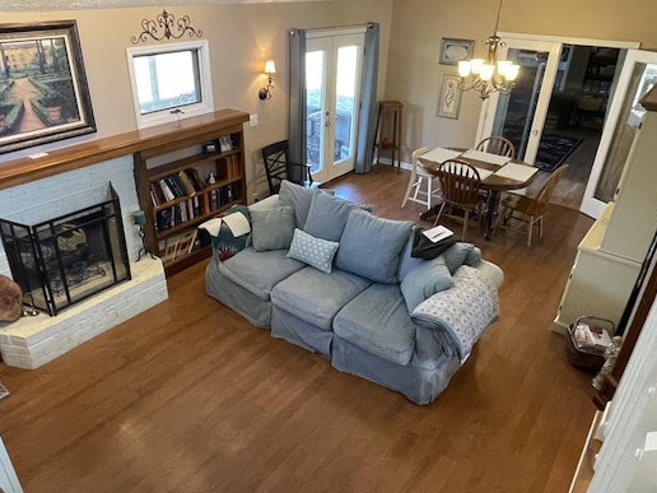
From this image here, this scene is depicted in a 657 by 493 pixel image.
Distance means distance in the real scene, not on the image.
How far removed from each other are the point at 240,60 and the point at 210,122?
97cm

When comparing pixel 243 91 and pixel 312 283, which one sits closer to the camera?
pixel 312 283

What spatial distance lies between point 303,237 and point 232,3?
252 centimetres

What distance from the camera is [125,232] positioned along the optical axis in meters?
4.14

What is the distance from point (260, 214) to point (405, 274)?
1340mm

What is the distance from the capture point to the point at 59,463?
2729 millimetres

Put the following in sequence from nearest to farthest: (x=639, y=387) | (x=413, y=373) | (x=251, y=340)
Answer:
(x=639, y=387)
(x=413, y=373)
(x=251, y=340)

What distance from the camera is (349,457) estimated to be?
2.89 m

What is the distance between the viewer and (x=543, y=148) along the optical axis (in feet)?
27.0

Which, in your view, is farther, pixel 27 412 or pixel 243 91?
pixel 243 91

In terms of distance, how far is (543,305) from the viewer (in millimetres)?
4368

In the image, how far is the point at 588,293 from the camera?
379 centimetres

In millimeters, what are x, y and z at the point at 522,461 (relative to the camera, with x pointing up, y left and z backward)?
(-1284, -1153, -2929)

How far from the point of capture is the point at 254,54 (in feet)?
16.8

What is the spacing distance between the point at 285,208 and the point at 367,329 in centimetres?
143

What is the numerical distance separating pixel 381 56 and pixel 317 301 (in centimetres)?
469

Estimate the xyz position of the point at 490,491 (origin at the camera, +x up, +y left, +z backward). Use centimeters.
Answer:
(-138, -91, -275)

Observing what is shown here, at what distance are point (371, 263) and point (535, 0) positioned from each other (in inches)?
160

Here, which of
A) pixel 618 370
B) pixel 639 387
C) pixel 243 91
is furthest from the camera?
pixel 243 91

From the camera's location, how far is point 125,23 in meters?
3.80

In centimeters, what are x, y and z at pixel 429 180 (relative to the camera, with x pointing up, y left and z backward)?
(80, -122, -590)

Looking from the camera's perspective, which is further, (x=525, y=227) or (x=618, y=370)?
(x=525, y=227)

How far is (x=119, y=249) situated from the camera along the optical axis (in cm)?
388
